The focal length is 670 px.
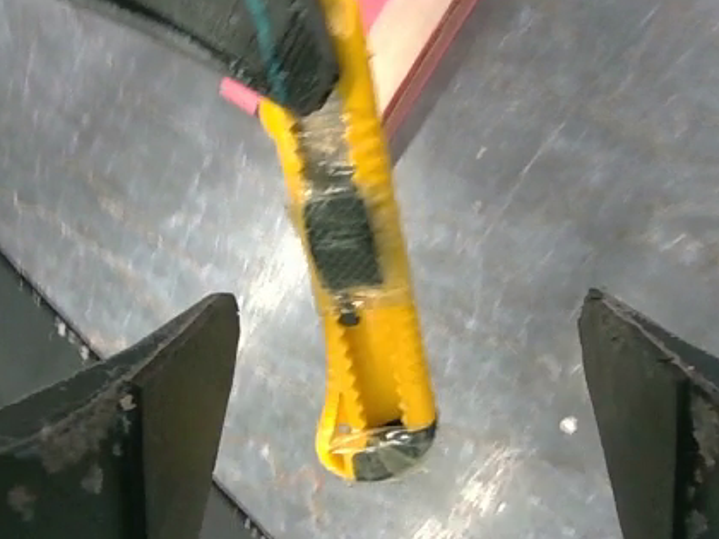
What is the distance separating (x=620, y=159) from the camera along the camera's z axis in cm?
30.1

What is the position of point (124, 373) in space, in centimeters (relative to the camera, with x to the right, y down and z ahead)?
(-3.5, 1.5, 10.4)

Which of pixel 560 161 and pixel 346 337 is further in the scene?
pixel 560 161

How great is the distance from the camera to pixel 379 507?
341 millimetres

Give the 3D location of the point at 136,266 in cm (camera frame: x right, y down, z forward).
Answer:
(-12.0, -0.2, 37.2)

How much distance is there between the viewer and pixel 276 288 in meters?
0.351

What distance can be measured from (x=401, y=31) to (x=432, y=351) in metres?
0.153

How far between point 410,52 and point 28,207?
0.236 metres

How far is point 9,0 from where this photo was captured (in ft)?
1.270

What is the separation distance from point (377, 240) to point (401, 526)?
0.783ft

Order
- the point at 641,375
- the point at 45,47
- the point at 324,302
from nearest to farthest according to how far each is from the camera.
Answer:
the point at 641,375
the point at 324,302
the point at 45,47

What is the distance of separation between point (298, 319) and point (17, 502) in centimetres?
27.6

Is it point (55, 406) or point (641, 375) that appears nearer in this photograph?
point (55, 406)

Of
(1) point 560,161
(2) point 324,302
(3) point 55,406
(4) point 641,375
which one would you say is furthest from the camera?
(1) point 560,161

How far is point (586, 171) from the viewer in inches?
12.02

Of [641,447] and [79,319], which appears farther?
[79,319]

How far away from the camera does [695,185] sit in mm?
292

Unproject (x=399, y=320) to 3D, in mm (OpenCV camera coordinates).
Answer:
(9, 12, 153)

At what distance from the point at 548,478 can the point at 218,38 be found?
0.884 feet

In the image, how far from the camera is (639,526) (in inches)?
4.49

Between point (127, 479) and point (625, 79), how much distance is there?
0.280m

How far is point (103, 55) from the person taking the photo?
14.66 inches

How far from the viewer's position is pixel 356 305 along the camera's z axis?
0.498 feet
